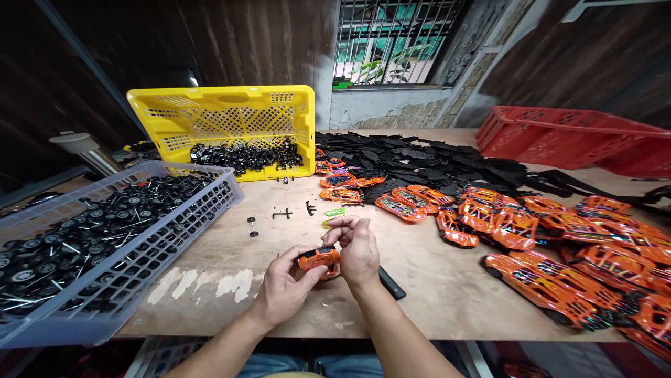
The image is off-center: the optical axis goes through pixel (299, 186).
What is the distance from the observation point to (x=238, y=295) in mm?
282

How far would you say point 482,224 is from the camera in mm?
351

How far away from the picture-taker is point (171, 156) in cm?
51.5

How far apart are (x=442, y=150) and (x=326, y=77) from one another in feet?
4.884

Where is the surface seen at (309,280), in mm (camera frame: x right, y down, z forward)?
(13, 166, 216)

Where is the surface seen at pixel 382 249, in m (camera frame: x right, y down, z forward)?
(0.177, 0.181, 0.351)

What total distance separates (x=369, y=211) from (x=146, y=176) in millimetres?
672

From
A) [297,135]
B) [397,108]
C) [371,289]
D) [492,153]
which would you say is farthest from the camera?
[397,108]

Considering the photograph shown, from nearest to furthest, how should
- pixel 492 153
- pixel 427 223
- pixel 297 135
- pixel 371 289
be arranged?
pixel 371 289 < pixel 427 223 < pixel 297 135 < pixel 492 153

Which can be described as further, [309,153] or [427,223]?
[309,153]

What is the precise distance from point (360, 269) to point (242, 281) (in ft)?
0.766

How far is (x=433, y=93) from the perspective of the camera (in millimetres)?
1752

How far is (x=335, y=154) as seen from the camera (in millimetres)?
749

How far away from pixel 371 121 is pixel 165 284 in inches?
95.53

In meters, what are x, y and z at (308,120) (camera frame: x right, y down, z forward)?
(0.028, -0.264, 0.493)

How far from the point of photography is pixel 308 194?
0.528 m

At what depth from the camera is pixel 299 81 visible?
5.373 ft

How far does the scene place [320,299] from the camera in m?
0.277

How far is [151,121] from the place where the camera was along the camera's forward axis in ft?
1.459

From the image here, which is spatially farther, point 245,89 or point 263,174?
point 263,174

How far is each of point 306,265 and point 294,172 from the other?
45.3cm

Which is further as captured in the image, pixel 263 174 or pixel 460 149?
pixel 460 149

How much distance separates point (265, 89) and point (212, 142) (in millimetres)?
345
